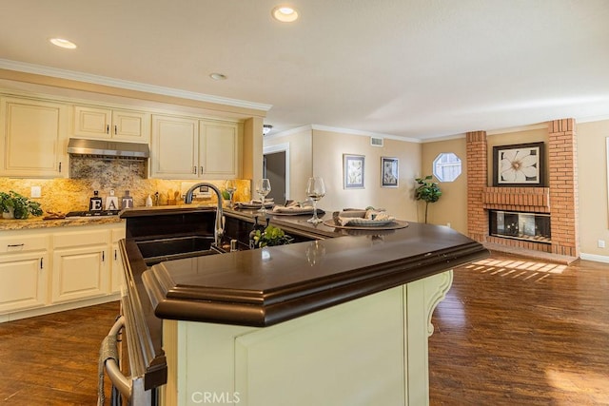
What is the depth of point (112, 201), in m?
3.63
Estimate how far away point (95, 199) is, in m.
3.54
